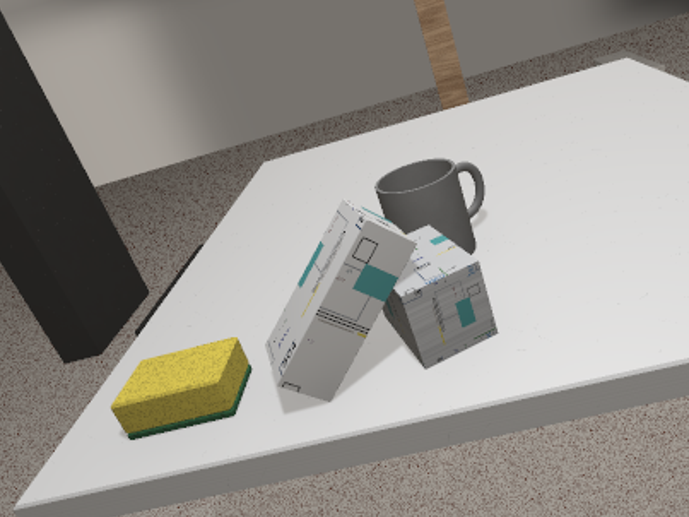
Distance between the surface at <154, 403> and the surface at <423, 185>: 31.8 cm
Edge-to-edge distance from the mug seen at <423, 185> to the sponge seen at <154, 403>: 17.2 cm
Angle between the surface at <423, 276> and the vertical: 89°
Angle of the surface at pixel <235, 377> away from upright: 1°
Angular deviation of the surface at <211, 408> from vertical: 1°
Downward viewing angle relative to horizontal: 24°
